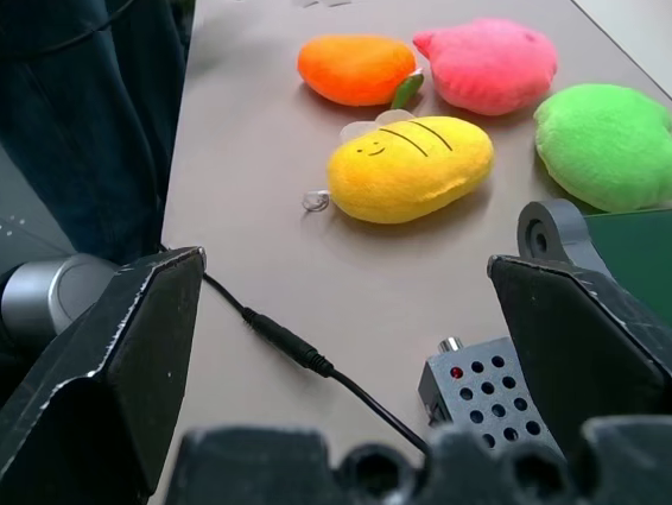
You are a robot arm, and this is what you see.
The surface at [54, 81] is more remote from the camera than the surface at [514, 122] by fifteen centimetres.
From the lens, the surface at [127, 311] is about seven centimetres away.
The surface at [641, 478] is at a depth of five centimetres.
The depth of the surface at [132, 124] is sixty-three centimetres.
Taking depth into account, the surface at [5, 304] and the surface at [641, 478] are forty centimetres apart.
